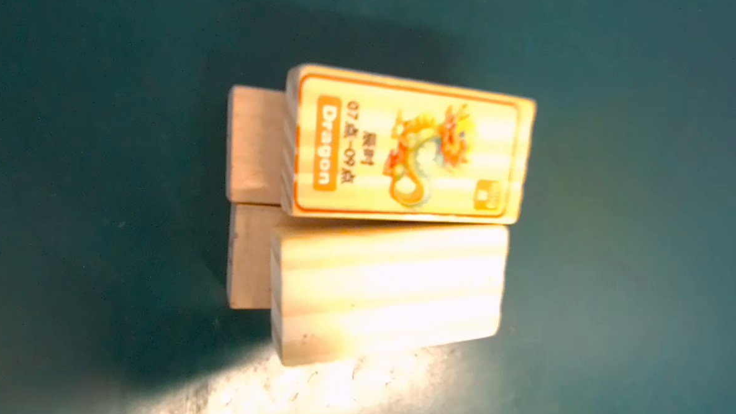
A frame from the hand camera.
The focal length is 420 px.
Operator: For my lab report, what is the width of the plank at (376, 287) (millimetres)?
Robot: 29 mm.
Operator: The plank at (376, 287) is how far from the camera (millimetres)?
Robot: 101 mm.
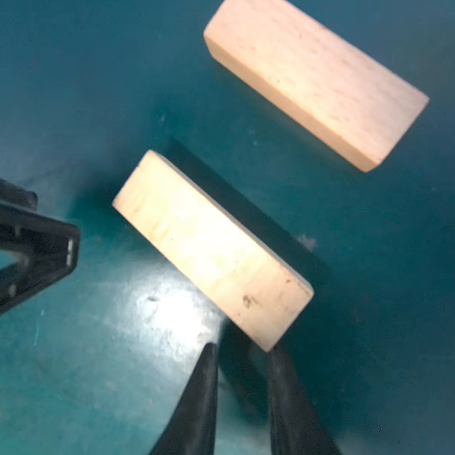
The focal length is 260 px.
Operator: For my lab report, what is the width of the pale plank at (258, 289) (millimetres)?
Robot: 26 mm.
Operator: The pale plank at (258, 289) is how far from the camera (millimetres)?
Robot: 87 mm.
